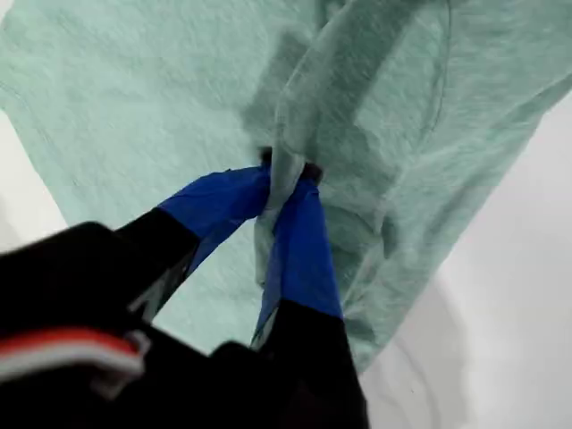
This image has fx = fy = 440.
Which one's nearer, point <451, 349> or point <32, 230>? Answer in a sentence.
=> Point <451, 349> is closer to the camera.
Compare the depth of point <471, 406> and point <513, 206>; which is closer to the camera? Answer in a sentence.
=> That would be point <513, 206>.
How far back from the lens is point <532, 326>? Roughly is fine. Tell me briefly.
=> Close to 9 inches.
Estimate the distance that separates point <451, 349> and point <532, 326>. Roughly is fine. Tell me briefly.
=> Looks like 2 inches.
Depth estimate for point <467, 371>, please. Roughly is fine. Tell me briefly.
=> 10 inches.
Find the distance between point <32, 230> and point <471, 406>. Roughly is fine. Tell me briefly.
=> 14 inches or so.
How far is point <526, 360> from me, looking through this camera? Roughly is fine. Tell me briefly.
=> Approximately 10 inches.
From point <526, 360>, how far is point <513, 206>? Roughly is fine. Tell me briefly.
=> Approximately 4 inches.
